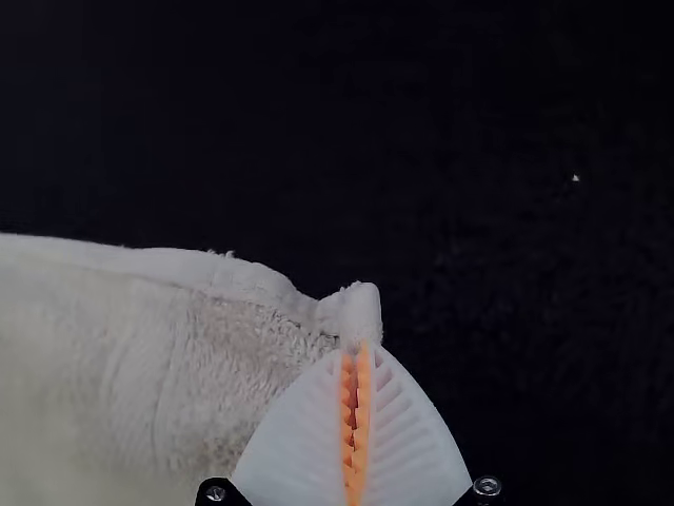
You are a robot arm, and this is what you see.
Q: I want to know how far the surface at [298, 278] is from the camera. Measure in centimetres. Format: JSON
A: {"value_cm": 24.2}
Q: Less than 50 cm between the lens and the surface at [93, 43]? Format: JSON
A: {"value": true}
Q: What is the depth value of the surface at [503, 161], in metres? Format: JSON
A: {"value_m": 0.237}
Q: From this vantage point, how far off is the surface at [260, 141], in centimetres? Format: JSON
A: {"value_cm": 28.2}
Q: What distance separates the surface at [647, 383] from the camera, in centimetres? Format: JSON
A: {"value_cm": 18.2}
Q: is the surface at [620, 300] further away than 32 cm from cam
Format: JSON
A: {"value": false}
